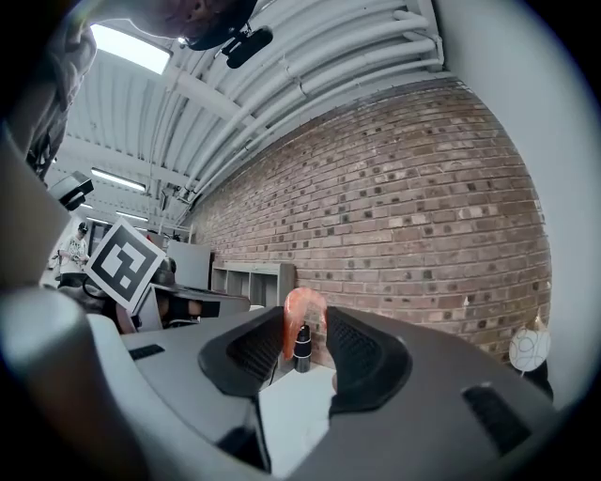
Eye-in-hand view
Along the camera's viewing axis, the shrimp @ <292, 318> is 0.110 metres out.
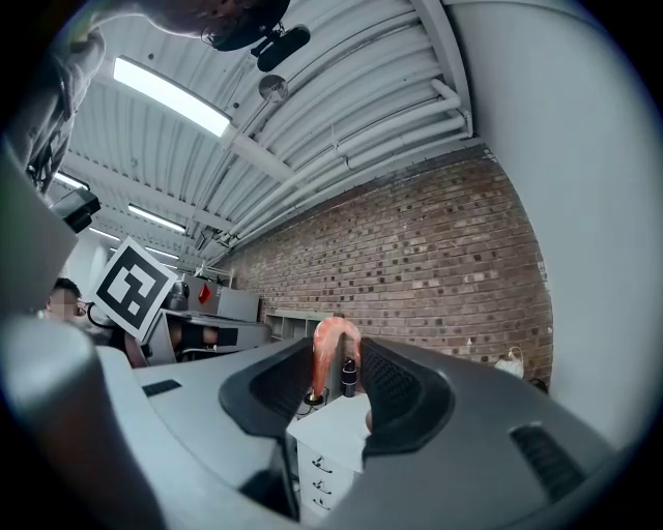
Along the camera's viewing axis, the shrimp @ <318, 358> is 0.100 metres out.
